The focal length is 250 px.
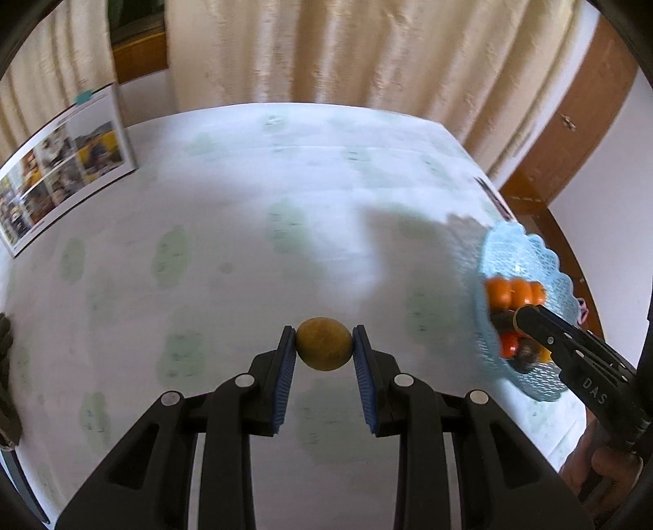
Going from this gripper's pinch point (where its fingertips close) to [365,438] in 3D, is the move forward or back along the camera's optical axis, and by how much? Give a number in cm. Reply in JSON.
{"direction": "forward", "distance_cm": 3.5}

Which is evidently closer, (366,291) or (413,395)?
(413,395)

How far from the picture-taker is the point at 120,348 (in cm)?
16.3

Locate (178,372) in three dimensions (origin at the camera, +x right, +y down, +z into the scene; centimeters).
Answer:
(-11.9, 8.4, 16.8)

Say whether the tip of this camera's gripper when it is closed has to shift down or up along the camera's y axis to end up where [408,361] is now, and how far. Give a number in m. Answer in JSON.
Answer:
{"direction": "down", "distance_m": 0.047}

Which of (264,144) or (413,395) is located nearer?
(413,395)

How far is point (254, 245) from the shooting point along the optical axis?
0.774ft

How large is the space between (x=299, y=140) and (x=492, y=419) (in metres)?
0.37

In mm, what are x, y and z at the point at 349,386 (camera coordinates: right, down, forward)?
(20, 94, 186)

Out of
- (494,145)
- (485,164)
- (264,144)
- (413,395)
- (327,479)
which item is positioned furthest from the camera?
(485,164)

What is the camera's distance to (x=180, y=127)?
1.003 ft

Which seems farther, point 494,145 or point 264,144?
point 494,145

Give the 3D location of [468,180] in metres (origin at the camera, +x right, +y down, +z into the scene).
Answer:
(0.249, -0.153, 0.363)

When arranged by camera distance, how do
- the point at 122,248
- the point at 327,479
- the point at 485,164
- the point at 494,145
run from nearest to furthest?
the point at 327,479
the point at 122,248
the point at 494,145
the point at 485,164

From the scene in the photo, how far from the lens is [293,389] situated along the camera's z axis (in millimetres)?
179

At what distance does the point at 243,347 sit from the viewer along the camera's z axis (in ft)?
0.62

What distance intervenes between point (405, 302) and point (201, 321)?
187 mm

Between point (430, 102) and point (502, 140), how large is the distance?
13.58 inches

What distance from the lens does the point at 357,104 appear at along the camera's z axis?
0.58 meters

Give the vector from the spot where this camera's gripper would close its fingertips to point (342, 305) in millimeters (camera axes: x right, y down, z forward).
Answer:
(16, -3, 90)

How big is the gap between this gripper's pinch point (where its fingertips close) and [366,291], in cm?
10.9

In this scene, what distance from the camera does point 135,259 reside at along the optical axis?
0.21 meters

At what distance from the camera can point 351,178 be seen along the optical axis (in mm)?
303

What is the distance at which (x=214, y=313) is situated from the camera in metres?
0.20

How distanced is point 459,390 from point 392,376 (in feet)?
0.57

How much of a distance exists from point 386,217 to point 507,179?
147.1 cm

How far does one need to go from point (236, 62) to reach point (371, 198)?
0.47 meters
